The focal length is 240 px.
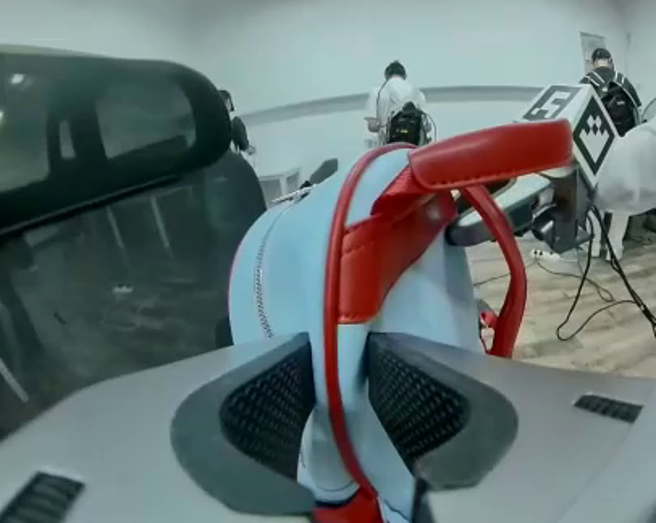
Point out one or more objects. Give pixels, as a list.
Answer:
- red strap (348,270)

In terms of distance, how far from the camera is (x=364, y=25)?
70.91 inches

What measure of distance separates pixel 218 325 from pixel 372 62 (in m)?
2.815

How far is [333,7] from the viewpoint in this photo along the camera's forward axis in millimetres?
1736

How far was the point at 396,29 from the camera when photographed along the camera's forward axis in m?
1.773

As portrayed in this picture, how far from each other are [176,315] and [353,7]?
3.101m

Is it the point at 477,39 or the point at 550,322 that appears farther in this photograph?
the point at 477,39

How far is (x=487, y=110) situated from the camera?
2060 millimetres

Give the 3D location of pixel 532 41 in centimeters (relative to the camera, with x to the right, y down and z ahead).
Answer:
(228.2, -235.0, 146.6)

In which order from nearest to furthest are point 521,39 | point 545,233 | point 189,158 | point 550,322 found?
point 545,233 < point 189,158 < point 550,322 < point 521,39

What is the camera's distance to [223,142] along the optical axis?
1.033ft

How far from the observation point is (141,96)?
0.207 m

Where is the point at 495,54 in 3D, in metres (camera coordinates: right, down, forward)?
(1.809, -2.172, 1.674)

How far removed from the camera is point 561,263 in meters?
1.460

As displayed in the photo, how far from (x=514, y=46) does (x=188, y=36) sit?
389.2 cm

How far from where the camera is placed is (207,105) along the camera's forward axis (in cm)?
27.5

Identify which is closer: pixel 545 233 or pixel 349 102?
pixel 545 233

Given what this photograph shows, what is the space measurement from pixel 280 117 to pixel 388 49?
145.6cm
